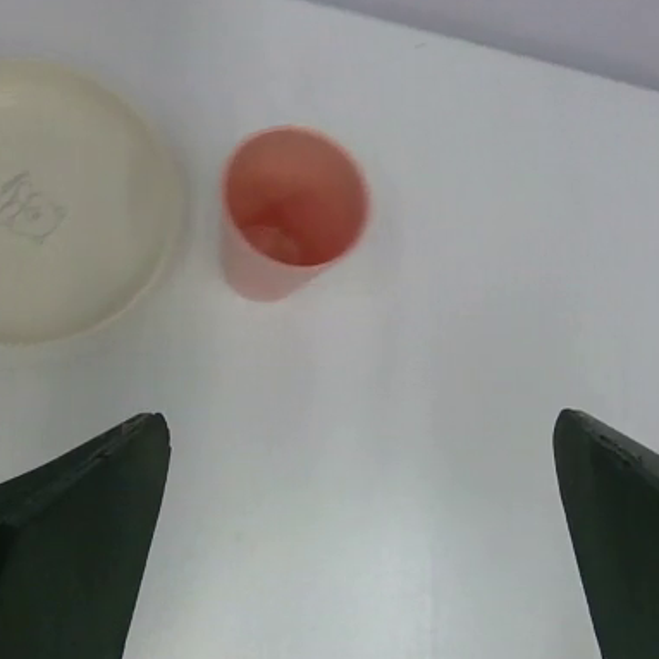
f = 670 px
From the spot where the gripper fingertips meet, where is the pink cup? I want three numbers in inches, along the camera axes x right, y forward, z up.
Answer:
(-1.5, 11.0, 4.6)
